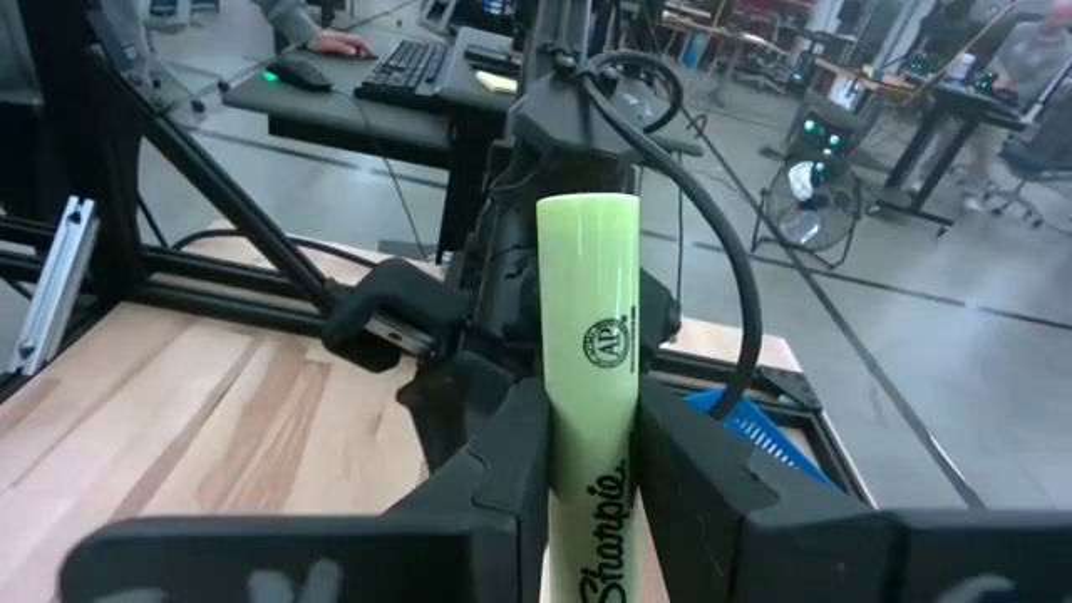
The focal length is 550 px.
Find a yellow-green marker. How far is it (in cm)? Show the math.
Pixel: (588, 302)
Edge pixels: (550, 399), (637, 397)
Span in pixels = sqrt((637 - 550)^2 + (399 - 397)^2) = 87 px
Real span: about 1.5 cm
Depth = focal length * real span / span in pixels = 550 * 1.5 / 87 = 9.5 cm
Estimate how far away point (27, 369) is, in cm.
43.5
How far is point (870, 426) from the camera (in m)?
2.107
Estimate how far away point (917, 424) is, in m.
2.195
